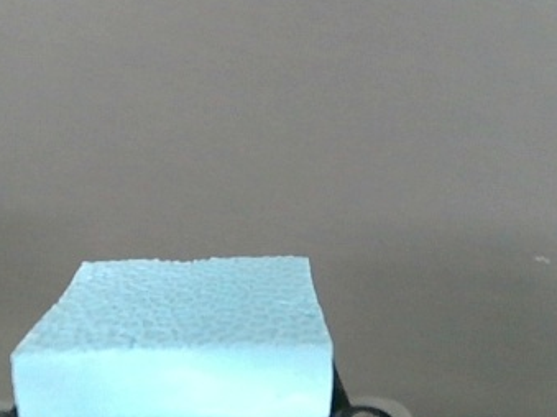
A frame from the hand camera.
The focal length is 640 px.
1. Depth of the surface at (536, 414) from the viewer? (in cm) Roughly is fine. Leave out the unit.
48
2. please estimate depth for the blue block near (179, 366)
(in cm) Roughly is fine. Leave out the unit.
11
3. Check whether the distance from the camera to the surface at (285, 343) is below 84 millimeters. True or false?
false
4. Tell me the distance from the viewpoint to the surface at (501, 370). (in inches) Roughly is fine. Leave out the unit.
19
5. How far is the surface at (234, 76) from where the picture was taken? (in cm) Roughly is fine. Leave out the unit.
42
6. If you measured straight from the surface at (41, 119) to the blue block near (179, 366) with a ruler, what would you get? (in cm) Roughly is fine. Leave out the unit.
35
